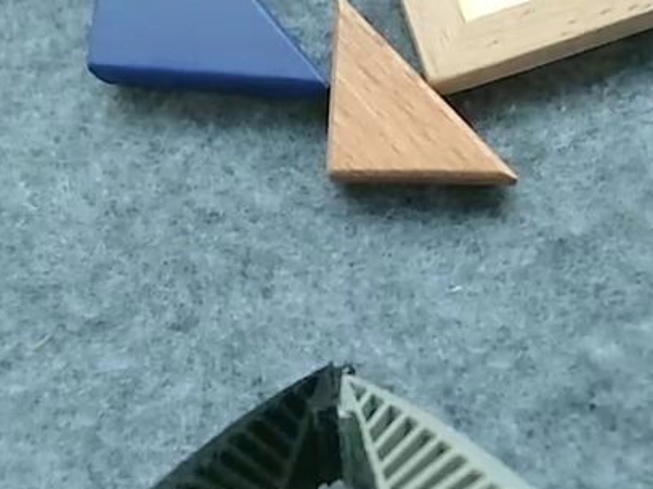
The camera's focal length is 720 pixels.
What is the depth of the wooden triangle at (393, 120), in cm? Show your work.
True size: about 2.3 cm
Edges: (336, 178), (429, 85)
Size in pixels = sqrt((429 - 336)^2 + (178 - 85)^2) = 132 px
Depth = focal length * true size / size in pixels = 720 * 2.3 / 132 = 12.5 cm
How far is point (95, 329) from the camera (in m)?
0.144
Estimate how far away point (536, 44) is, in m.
0.128
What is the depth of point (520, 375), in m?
0.131
